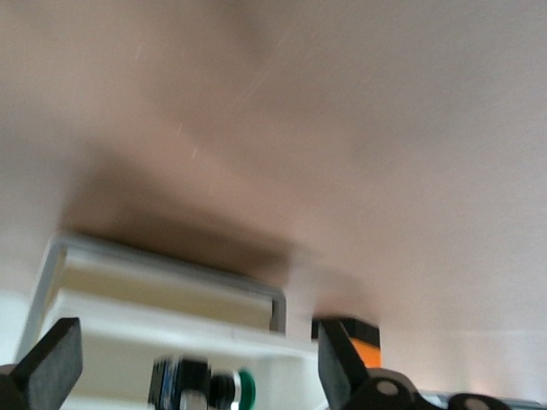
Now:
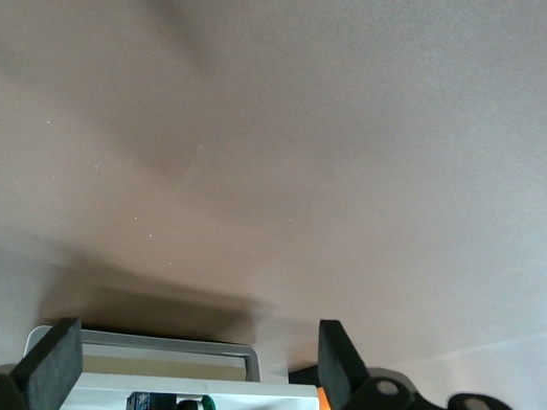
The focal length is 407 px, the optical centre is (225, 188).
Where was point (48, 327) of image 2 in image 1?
[70, 236]
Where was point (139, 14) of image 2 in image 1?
out of view
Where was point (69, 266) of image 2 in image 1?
[98, 175]
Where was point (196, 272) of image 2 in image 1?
[241, 204]
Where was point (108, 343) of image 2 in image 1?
[131, 262]
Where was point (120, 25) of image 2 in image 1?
out of view
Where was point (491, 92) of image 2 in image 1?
out of view
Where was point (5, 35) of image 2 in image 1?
out of view
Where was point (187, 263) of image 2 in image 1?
[234, 192]
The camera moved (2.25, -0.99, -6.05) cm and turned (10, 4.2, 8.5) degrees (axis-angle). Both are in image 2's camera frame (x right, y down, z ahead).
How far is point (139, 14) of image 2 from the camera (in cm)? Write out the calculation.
Same point in image 1: out of view, so can't triangulate
Depth ≈ 18.0 cm
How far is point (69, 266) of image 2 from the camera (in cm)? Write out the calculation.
Same point in image 1: (98, 175)
Lens distortion: small
With the camera's turn undone = (98, 175) rotated by (-10, -4.2, -8.5) degrees = (67, 269)
Shift in y = 269 - 266 = 3 px, too small to triangulate
Depth ≈ 36.0 cm
